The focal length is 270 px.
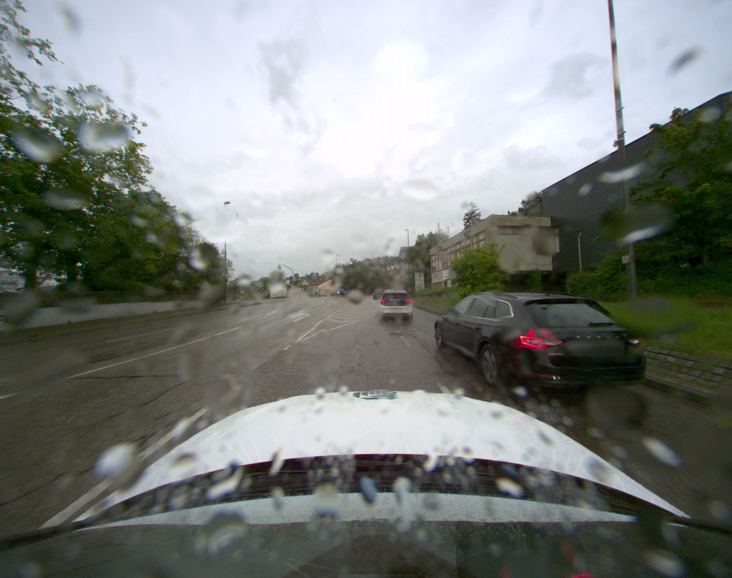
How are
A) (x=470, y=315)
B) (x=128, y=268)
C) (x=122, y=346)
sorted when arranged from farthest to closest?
(x=128, y=268) > (x=122, y=346) > (x=470, y=315)

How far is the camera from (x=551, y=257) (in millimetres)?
24943

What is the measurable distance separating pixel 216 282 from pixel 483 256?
78.7 feet

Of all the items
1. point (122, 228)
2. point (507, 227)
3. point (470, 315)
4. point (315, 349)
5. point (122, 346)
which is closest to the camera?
point (470, 315)

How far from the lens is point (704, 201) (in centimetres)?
997

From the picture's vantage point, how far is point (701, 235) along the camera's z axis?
35.8 feet

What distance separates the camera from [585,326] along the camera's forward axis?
10.7 ft

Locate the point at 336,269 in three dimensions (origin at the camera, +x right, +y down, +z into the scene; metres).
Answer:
(-9.03, -4.45, 70.56)

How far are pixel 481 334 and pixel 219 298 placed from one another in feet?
94.3

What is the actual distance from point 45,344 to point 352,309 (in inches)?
578

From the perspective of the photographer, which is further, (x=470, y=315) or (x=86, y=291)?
(x=86, y=291)

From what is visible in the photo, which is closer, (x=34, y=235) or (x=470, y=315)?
(x=470, y=315)

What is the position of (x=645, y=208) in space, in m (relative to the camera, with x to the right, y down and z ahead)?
(11.53, -3.28, 11.52)

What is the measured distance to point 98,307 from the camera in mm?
14691

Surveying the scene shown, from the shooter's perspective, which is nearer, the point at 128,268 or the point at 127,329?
the point at 127,329

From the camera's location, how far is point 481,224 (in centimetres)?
2612

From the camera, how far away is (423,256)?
41.7m

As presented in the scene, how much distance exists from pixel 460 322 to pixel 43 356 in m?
10.6

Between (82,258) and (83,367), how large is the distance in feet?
37.7

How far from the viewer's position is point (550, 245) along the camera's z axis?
25.3 metres

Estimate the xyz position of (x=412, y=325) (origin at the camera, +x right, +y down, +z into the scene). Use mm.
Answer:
(1769, 1618, 11697)

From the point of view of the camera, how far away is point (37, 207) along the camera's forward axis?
11.2 m

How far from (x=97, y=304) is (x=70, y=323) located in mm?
3352
